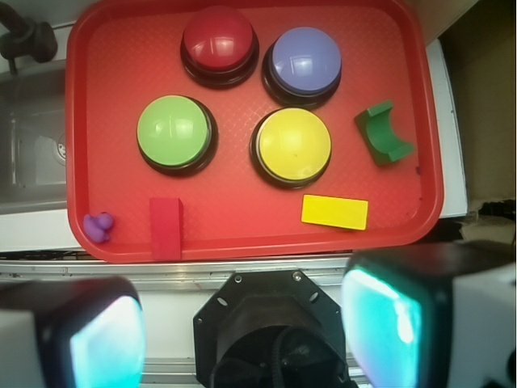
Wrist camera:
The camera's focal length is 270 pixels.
1. Which would be the incorrect pick if the instruction was 'take the one on the right in this view', the yellow button at (292,145) or the pale green dome button at (174,133)?
the pale green dome button
2. Which way should a wrist camera swing, left or right, to re-center its view from the small dark green arch block at (384,133) to the yellow button at (292,145)?
left
3. Splitting the image down the middle, would the left piece hold more or less of the small dark green arch block at (384,133) than the right piece?
less
